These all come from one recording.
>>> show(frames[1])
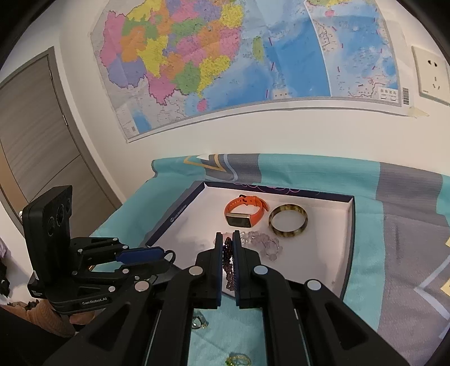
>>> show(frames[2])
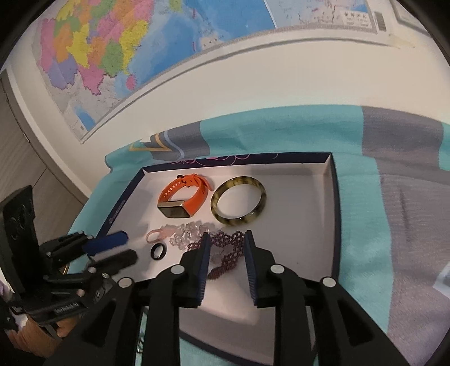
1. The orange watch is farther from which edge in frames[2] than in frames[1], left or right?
right
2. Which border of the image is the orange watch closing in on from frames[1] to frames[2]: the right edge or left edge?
left edge
